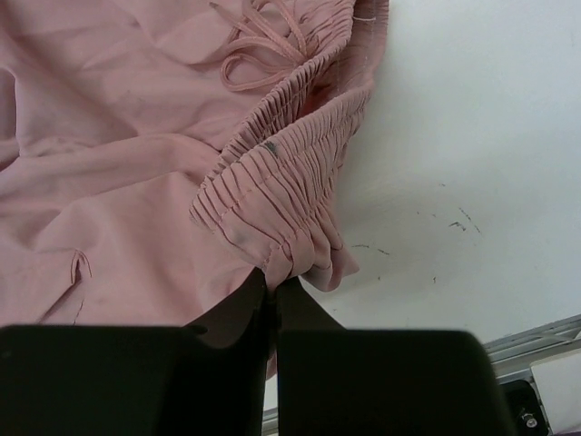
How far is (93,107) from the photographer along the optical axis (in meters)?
0.283

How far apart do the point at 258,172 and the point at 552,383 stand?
1.283 ft

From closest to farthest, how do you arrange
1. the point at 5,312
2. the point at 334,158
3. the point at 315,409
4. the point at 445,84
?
the point at 315,409, the point at 334,158, the point at 445,84, the point at 5,312

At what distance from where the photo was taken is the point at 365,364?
0.103 feet

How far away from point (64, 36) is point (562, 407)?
56.3 cm

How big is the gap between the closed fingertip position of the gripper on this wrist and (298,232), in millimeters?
27

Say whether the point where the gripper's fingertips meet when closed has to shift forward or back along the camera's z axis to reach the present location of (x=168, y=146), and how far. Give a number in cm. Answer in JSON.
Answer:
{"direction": "forward", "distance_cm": 13.1}

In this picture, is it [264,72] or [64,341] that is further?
[264,72]

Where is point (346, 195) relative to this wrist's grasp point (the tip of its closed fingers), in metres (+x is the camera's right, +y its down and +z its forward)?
(0.055, -0.041, 0.166)

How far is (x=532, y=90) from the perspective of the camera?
0.910ft

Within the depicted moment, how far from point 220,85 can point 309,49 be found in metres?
0.072

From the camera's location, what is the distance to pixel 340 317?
0.351 metres

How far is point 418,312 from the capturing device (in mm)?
342

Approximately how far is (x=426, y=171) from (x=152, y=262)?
0.237 metres

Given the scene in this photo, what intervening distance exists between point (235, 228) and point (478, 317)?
304 millimetres

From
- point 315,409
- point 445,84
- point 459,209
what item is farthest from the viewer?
point 459,209

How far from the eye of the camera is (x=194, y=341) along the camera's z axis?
4.1 cm

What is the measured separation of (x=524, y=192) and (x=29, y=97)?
40.8cm

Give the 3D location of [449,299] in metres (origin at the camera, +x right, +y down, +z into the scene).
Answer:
(0.151, 0.072, 0.335)

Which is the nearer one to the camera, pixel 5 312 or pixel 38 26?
pixel 38 26

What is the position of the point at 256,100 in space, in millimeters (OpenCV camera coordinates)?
(-26, -93, 267)

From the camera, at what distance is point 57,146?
28.6 centimetres

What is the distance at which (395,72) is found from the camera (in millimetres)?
283

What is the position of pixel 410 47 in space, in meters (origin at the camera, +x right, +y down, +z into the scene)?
(0.094, -0.138, 0.277)

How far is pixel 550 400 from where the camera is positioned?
35.3cm

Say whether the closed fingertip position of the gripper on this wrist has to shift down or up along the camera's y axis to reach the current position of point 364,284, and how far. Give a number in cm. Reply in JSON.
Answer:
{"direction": "down", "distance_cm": 4.2}

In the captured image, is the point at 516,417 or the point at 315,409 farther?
the point at 516,417
